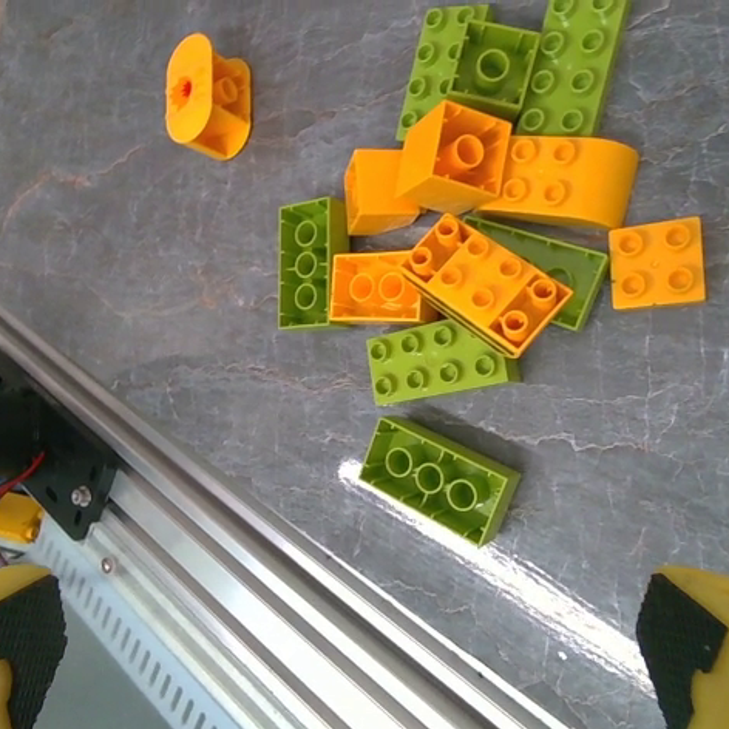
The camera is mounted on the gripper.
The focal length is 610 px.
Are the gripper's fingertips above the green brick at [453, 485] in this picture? No
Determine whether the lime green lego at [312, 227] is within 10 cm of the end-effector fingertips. No
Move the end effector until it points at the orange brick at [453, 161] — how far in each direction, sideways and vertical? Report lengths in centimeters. 4.2 cm right / 4.0 cm up
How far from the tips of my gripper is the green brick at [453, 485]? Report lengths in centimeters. 16.6 cm
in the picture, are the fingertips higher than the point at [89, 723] Yes
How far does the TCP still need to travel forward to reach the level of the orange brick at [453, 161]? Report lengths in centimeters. 18.7 cm
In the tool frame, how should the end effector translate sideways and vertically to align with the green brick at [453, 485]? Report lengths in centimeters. 4.4 cm right / 8.4 cm down
